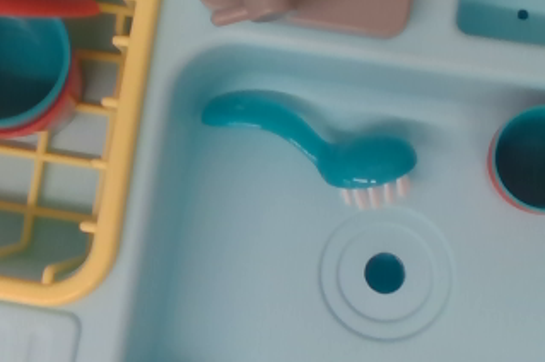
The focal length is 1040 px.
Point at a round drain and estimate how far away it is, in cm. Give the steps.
Position in the image: (385, 272)
Opposite edges: (322, 274), (450, 274)
Apparent size = 450 - 322 = 128 px
Real size ≈ 5.7 cm
Distance = focal length * real size / apparent size = 1040 * 5.7 / 128 = 46.3 cm
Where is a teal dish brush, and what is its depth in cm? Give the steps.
Position in the image: (369, 166)
Opposite edges: (204, 111), (407, 183)
Apparent size = sqrt((407 - 204)^2 + (183 - 111)^2) = 215 px
Real size ≈ 9.4 cm
Distance = focal length * real size / apparent size = 1040 * 9.4 / 215 = 45.5 cm
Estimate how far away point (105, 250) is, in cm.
41.0
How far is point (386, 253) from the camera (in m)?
0.466
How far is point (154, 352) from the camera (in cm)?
45.4
